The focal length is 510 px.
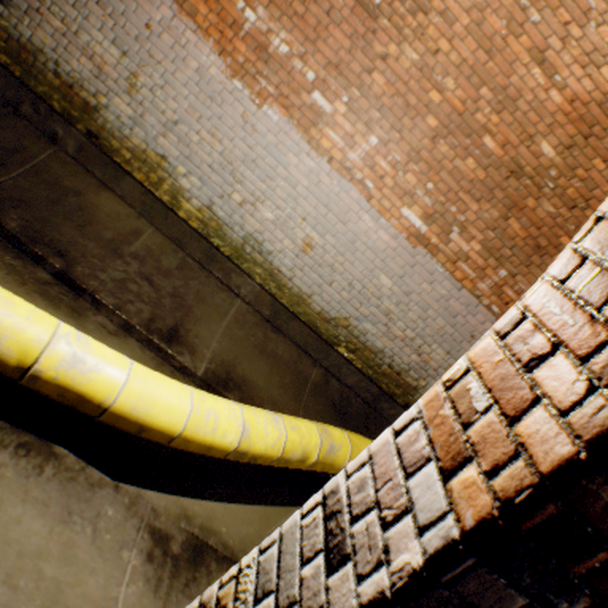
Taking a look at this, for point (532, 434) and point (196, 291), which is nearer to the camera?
point (532, 434)

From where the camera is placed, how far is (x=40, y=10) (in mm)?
4988

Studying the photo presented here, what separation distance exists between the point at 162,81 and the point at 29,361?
3559 millimetres

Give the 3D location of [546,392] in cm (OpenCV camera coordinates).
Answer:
(48, 17, 100)

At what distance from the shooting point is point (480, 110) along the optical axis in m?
5.02

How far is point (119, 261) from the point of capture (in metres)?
5.16

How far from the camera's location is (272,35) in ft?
16.4

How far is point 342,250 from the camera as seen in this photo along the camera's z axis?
592 cm

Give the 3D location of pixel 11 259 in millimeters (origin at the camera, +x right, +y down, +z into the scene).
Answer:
(-2454, -378, 4282)

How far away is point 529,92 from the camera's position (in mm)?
4731

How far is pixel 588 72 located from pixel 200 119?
3703mm

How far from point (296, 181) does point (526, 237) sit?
2.67 meters

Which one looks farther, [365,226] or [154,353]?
[365,226]

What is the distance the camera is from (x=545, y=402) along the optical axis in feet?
3.25

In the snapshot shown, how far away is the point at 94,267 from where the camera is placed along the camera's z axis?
4.83m

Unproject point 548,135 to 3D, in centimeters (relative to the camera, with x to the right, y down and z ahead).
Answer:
(241, -166, 495)

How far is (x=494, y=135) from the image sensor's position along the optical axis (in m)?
5.14

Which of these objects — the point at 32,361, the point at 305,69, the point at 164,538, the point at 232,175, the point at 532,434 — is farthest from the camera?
the point at 232,175

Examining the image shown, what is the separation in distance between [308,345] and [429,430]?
16.6 ft

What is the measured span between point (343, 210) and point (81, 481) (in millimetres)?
3835

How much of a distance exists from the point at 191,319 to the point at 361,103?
9.42 feet

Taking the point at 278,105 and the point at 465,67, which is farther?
the point at 278,105

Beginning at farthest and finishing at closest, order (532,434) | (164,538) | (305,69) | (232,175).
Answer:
(232,175)
(305,69)
(164,538)
(532,434)
